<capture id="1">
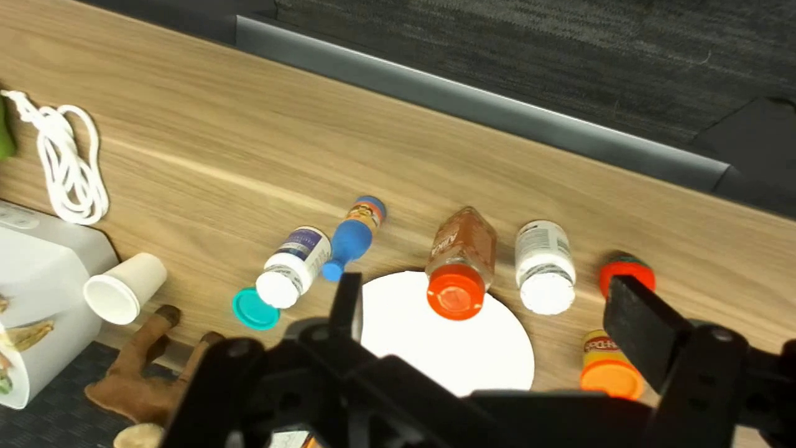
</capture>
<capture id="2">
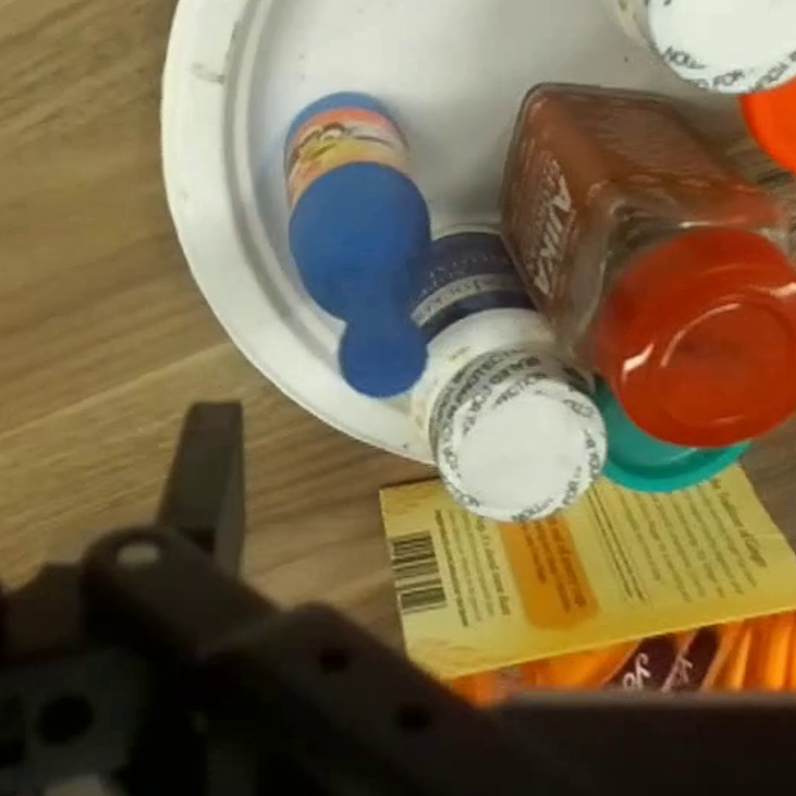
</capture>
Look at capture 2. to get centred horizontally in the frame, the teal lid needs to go left.
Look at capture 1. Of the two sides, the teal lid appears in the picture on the left.
